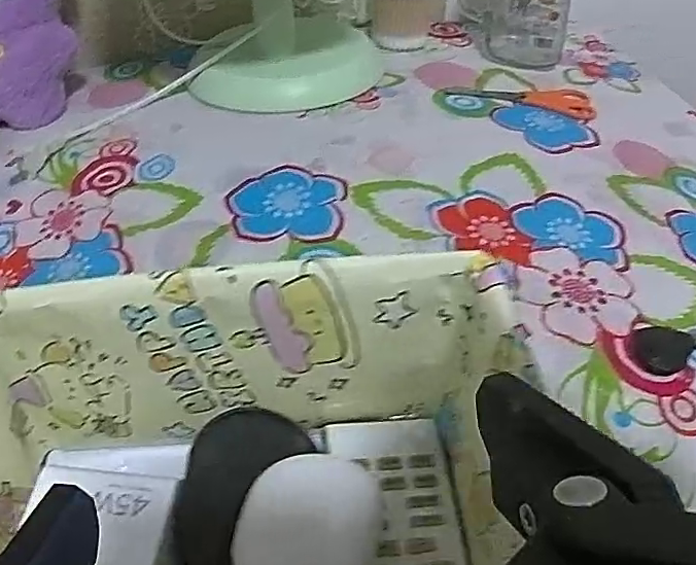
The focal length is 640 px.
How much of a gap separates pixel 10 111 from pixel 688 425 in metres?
0.54

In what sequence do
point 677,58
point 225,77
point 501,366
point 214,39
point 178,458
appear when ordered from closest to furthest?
point 501,366
point 178,458
point 225,77
point 214,39
point 677,58

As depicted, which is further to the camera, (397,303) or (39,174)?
(39,174)

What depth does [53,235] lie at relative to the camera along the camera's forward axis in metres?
0.38

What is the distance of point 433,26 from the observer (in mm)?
632

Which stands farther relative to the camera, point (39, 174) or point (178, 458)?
point (39, 174)

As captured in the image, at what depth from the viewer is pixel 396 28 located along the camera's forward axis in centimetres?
56.9

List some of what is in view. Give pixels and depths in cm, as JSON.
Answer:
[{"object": "yellow cartoon-print box", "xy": [133, 352], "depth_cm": 21.0}, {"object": "round white-and-black gadget", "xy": [308, 537], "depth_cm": 18.7}, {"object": "grey remote", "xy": [411, 517], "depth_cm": 21.1}]

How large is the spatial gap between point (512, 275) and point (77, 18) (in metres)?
0.48

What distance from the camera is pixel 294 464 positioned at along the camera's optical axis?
206 millimetres

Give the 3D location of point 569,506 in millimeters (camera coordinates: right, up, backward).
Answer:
(28, -27, -71)

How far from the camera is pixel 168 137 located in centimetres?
45.9

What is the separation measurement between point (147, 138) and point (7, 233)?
0.436 ft

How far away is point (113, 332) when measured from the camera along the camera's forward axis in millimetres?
205

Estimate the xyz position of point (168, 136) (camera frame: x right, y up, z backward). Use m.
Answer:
(-0.136, 0.113, -0.462)

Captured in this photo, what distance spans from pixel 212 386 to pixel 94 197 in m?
0.24

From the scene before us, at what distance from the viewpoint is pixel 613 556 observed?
62 millimetres

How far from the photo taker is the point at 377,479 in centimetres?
22.2
